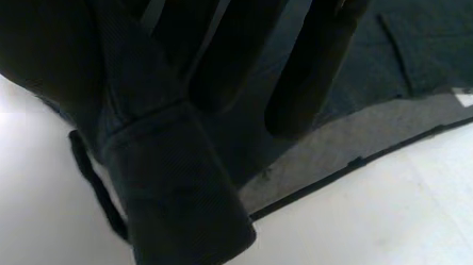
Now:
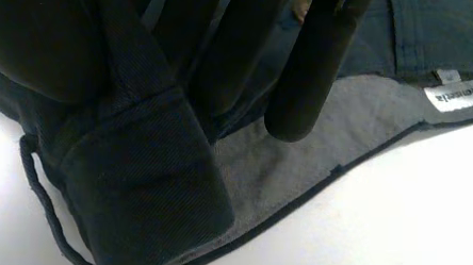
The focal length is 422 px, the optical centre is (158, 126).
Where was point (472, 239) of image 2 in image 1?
[454, 223]
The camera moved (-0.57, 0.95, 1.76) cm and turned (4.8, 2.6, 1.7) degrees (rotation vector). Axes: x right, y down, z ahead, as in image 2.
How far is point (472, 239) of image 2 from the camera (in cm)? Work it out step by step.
Match in image 1: (454, 223)
Lens distortion: too large to triangulate
Depth by eye: about 19.7 cm
